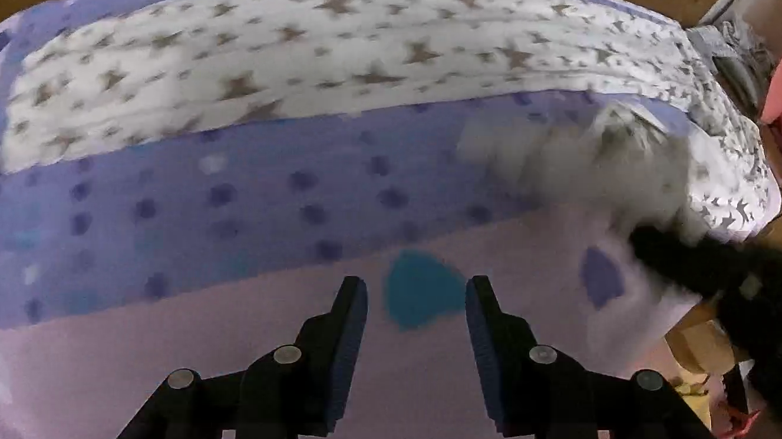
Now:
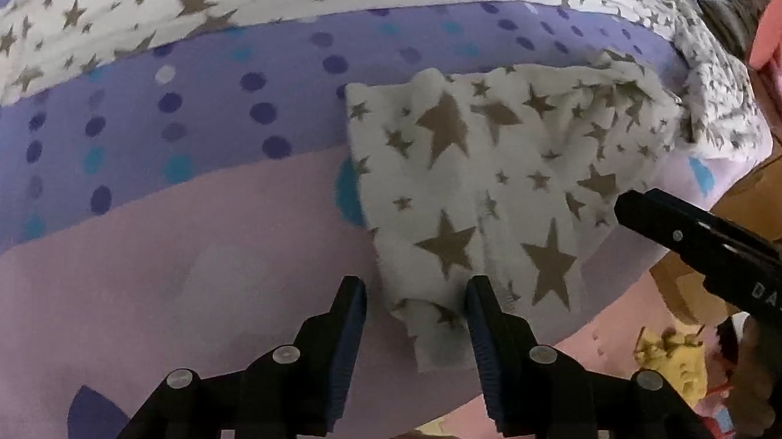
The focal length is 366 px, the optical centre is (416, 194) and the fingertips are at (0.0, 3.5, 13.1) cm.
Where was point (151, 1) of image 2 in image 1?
[195, 78]
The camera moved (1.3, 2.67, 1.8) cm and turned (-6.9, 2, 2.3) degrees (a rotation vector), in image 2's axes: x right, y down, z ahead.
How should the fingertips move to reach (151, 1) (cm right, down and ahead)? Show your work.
Match in image 1: (195, 78)
Lens distortion: too large to triangulate
Depth ~ 14.6 cm
Right of the camera ~ -15.2 cm
Down from the camera ~ -11.1 cm
Offset = (right, down, depth) - fingertips = (-15.2, -11.1, 14.6) - (0.0, 3.5, 13.1) = (-15.2, -14.6, 1.5) cm
Between the fingers? no
